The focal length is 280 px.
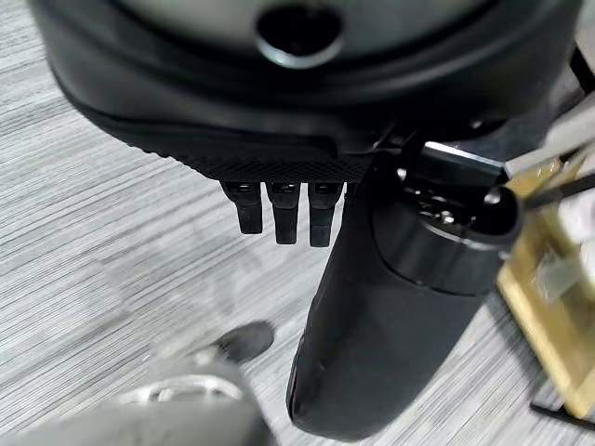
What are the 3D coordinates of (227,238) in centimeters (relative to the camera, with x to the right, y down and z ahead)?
(-16.2, 0.8, 54.3)

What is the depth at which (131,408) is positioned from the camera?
159 millimetres

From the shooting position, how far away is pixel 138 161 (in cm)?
52.0

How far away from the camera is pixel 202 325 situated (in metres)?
0.508

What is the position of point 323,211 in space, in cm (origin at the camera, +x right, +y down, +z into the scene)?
(0.6, -1.1, 14.1)

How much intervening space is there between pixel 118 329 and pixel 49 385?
128mm

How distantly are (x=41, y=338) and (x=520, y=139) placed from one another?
2.127 ft

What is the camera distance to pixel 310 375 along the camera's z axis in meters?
0.090

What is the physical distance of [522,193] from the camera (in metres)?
0.564

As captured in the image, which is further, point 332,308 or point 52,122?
point 52,122

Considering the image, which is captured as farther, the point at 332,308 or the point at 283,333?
the point at 283,333

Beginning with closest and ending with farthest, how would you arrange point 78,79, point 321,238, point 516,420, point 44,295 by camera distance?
point 78,79 < point 321,238 < point 44,295 < point 516,420

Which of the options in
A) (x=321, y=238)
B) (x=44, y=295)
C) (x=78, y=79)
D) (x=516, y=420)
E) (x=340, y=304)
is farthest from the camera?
(x=516, y=420)

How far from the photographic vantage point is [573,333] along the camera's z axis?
2.123ft

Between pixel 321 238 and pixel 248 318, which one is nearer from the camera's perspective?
pixel 321 238

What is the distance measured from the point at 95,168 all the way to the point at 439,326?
61.7 centimetres

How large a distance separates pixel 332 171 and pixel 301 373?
66 millimetres

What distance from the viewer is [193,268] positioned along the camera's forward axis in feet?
1.700

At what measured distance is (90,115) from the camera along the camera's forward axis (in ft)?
0.193

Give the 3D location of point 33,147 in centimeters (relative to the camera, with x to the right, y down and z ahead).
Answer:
(-48.0, -15.0, 48.1)

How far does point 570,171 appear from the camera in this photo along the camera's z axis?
477mm

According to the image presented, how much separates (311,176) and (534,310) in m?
0.756

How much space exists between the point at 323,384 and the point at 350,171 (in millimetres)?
64
